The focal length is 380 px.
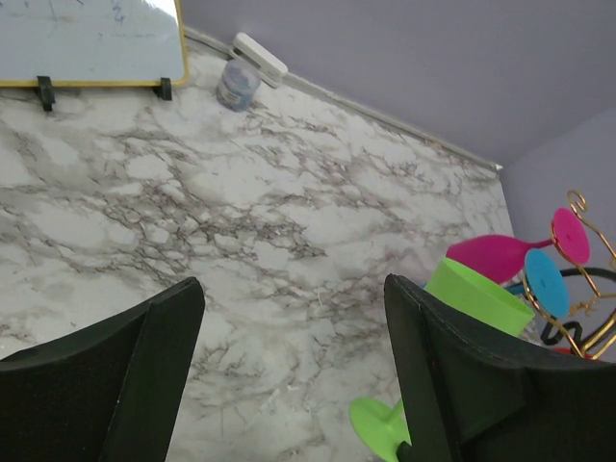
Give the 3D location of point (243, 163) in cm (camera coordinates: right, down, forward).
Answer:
(-10.5, -11.4, 59.0)

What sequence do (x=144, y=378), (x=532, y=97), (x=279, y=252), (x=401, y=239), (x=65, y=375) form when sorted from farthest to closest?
(x=532, y=97) > (x=401, y=239) > (x=279, y=252) > (x=144, y=378) > (x=65, y=375)

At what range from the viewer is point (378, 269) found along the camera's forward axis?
2.148ft

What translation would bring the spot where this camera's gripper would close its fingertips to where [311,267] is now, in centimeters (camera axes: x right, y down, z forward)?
(0.7, 2.9, 43.6)

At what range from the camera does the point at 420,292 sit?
12.1cm

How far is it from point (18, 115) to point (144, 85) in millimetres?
154

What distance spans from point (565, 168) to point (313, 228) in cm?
67.4

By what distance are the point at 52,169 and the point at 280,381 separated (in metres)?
0.385

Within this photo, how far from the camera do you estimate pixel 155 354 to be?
0.102 meters

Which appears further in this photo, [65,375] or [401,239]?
[401,239]

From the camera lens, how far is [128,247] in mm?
459

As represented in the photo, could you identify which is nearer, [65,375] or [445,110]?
[65,375]

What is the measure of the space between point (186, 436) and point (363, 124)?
2.068ft

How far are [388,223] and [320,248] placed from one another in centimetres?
17.0

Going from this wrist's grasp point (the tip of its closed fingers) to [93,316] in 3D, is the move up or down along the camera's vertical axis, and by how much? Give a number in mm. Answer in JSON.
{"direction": "down", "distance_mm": 70}

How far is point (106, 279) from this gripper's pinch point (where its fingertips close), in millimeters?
368

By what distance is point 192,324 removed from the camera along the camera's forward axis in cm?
13.4

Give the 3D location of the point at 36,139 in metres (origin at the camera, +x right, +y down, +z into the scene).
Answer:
(-0.331, -0.117, 0.449)

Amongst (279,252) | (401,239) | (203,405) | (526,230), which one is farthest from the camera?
(526,230)

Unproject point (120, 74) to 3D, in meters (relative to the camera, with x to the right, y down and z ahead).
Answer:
(-0.254, -0.215, 0.498)

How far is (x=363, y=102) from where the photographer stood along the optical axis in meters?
0.804

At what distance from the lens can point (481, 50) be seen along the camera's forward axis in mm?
689

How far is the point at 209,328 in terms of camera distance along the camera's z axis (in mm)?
473

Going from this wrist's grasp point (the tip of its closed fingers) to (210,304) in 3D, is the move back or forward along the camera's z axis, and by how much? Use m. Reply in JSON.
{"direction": "forward", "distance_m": 0.336}

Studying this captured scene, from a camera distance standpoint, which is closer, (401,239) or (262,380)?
(262,380)

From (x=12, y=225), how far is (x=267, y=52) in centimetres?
46.8

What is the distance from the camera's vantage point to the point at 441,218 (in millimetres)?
800
